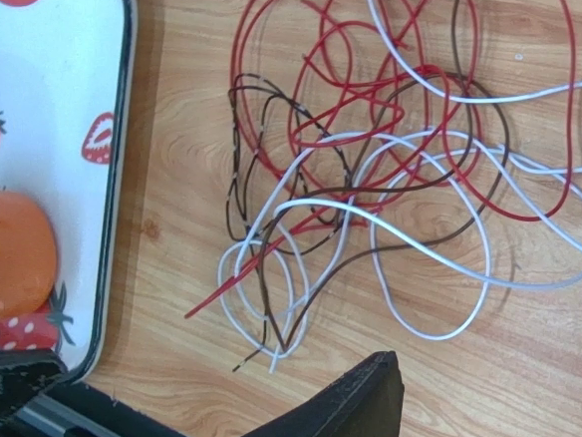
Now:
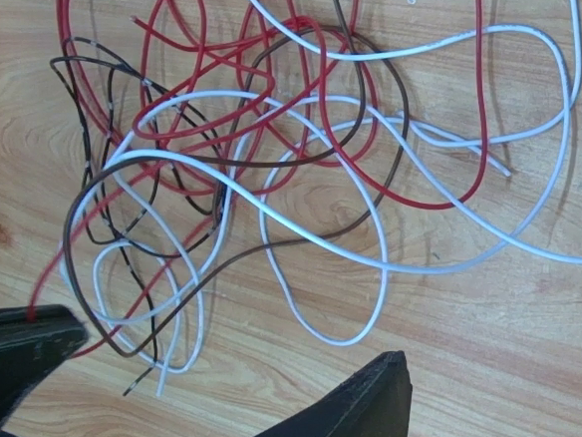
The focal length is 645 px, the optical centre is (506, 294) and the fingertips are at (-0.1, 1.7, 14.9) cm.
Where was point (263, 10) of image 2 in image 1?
[399, 58]
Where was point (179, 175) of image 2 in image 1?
[308, 187]
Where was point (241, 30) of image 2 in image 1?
[378, 74]
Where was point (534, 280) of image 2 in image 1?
out of view
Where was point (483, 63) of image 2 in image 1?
[574, 109]
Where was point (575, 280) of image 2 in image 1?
out of view
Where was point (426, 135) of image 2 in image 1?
[520, 164]
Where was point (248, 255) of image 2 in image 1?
[358, 259]
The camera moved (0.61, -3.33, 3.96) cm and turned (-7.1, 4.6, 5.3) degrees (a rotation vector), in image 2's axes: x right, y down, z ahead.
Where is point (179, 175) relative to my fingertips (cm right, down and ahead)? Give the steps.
In image 1: (308, 187)
Lens distortion: small
With the camera's turn undone = (308, 187) rotated by (7.1, -4.6, -5.3) degrees = (230, 121)
Disparity in y = 121 - 175 = -54 px
Pixels from centre = 121 - 294 = -173 px
Depth = (focal length * move down - pixels from centre * move ahead) / disparity = (645 * (-3.33) - (-173) * 3.96) / (-54) = (-2147.85 - (-685.08)) / (-54) = -1462.77 / (-54) = 27.1 cm
Right of the camera = (x - centre x) * depth / focal length = (179 - 506) * 27.1 / 645 = -13.7 cm
Down from the camera = (y - centre y) * depth / focal length = (175 - 294) * 27.1 / 645 = -5.0 cm
From the fingertips = (right, down, depth) - fingertips = (-13.7, -5.0, 27.1) - (-0.1, 1.7, 14.9) = (-13.6, -6.7, 12.2) cm
Between the fingers? no
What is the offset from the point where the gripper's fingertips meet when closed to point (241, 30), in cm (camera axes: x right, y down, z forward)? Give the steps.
In image 1: (378, 74)
Lens distortion: small
With the camera's turn undone = (378, 74) rotated by (7.1, -4.6, -5.3) degrees = (290, -9)
Disparity in x = 290 - 241 = 49 px
Pixels from centre = 290 - 506 = -216 px
Depth = (focal length * move right - pixels from centre * move ahead) / disparity = (645 * 0.61 - (-216) * 3.96) / 49 = (393.45 - (-855.36)) / 49 = 1248.81 / 49 = 25.5 cm
Right of the camera = (x - centre x) * depth / focal length = (241 - 506) * 25.5 / 645 = -10.5 cm
Down from the camera = (y - centre y) * depth / focal length = (30 - 294) * 25.5 / 645 = -10.4 cm
From the fingertips = (right, down, depth) - fingertips = (-10.5, -10.4, 25.5) - (-0.1, 1.7, 14.9) = (-10.4, -12.1, 10.6) cm
Between the fingers? no
